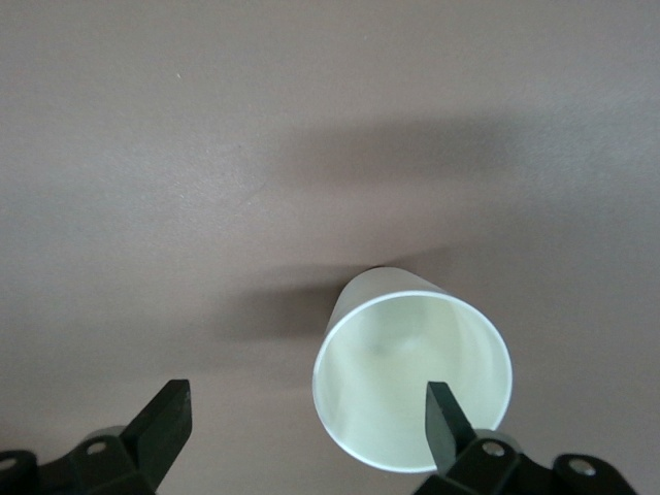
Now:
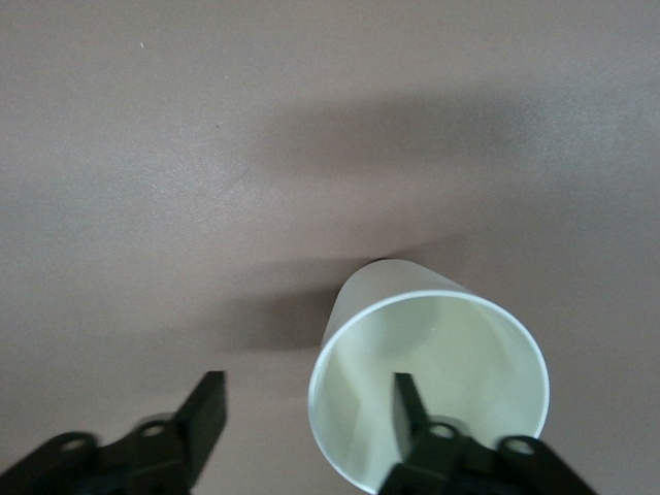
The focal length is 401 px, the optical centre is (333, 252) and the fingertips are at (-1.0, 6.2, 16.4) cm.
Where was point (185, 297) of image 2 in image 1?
[203, 294]
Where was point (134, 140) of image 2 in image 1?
[167, 156]
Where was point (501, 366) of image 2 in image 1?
[473, 363]
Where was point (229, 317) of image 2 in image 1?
[241, 313]
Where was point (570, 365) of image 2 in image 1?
[541, 367]
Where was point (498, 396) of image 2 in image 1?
[468, 391]
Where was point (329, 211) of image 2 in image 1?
[334, 223]
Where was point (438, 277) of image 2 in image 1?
[427, 284]
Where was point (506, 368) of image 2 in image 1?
[477, 366]
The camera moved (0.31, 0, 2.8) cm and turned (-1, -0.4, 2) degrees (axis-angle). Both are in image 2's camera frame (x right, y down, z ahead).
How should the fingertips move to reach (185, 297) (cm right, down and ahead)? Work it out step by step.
In image 1: (203, 294)
Lens distortion: small
Without the rotation = (203, 294) rotated by (1, 0.4, -2) degrees = (208, 291)
Disparity in x = 208 - 185 = 23 px
Pixels from centre = 208 - 333 = -125 px
Depth = (focal length * move right - pixels from centre * move ahead) / disparity = (401 * 0.31 - (-125) * 2.8) / 23 = (124.31 - (-350)) / 23 = 474.31 / 23 = 20.6 cm
Right of the camera = (x - centre x) * depth / focal length = (185 - 333) * 20.6 / 401 = -7.6 cm
Down from the camera = (y - centre y) * depth / focal length = (297 - 252) * 20.6 / 401 = 2.3 cm
Offset = (right, down, depth) - fingertips = (-7.6, 2.3, 20.6) - (-1.0, 6.2, 16.4) = (-6.6, -3.9, 4.2) cm
Between the fingers? no
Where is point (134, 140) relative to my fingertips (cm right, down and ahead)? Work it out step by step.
In image 1: (167, 156)
Lens distortion: small
Without the rotation = (167, 156) rotated by (1, 0.4, -2) degrees = (166, 155)
Disparity in x = 166 - 134 = 32 px
Pixels from centre = 166 - 333 = -167 px
Depth = (focal length * move right - pixels from centre * move ahead) / disparity = (401 * 0.31 - (-167) * 2.8) / 32 = (124.31 - (-467.6)) / 32 = 591.91 / 32 = 18.5 cm
Right of the camera = (x - centre x) * depth / focal length = (134 - 333) * 18.5 / 401 = -9.2 cm
Down from the camera = (y - centre y) * depth / focal length = (140 - 252) * 18.5 / 401 = -5.2 cm
Offset = (right, down, depth) - fingertips = (-9.2, -5.2, 18.5) - (-1.0, 6.2, 16.4) = (-8.2, -11.4, 2.1) cm
Between the fingers? no
